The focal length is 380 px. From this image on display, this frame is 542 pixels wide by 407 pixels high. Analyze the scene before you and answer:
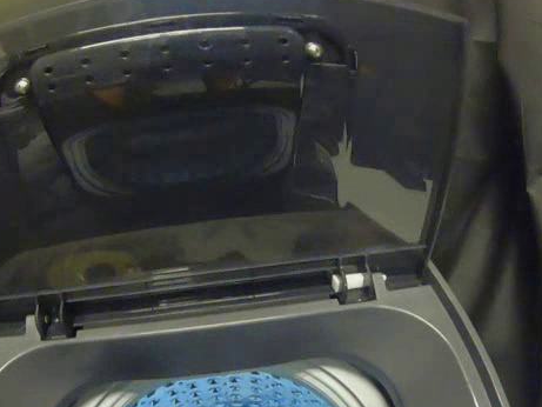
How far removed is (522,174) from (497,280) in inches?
11.88

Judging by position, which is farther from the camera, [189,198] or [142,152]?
[189,198]

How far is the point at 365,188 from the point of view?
24.0cm

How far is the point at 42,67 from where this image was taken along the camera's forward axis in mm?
161

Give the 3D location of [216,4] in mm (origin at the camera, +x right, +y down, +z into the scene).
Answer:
(-21, -114, 164)

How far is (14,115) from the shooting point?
0.171 metres

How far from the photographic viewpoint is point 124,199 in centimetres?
21.7

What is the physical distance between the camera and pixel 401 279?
0.886ft

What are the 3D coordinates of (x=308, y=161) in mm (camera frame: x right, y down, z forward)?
(22, -28, 224)

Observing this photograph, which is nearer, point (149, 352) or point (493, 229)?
point (149, 352)

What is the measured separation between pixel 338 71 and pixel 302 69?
1.9cm

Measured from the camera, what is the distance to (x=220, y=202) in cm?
23.1

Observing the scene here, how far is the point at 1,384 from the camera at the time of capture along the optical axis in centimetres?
19.5

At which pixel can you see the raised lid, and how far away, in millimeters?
(172, 147), 206 millimeters

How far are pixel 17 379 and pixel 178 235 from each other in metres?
0.176

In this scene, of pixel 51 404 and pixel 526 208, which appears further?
pixel 526 208

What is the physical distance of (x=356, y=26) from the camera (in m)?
0.180

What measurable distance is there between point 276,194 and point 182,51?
0.110 m
